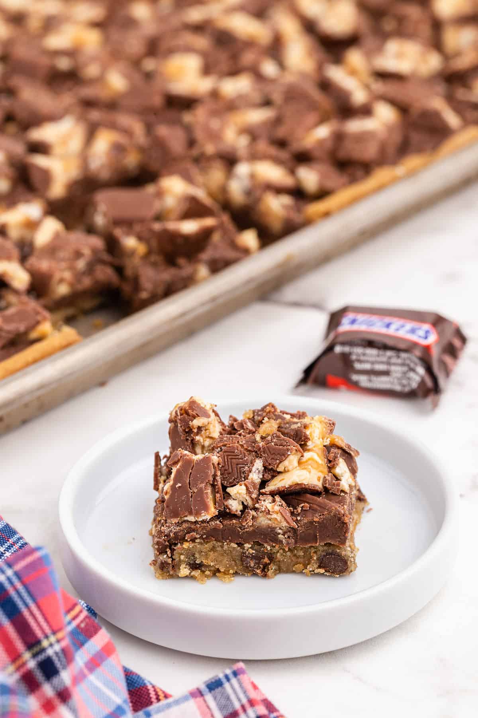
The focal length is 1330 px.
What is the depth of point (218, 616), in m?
0.317
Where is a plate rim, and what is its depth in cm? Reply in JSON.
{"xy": [250, 612], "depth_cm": 31.6}
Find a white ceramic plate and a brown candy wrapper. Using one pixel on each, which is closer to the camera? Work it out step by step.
White ceramic plate: pixel (254, 601), depth ≈ 33.4 cm
Brown candy wrapper: pixel (387, 352), depth ≈ 42.2 cm
Comparison: 33.4 < 42.2
Answer: white ceramic plate
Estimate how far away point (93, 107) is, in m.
0.578
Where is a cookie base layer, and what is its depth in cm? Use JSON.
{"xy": [261, 559], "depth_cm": 34.1}
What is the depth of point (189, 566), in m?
0.341
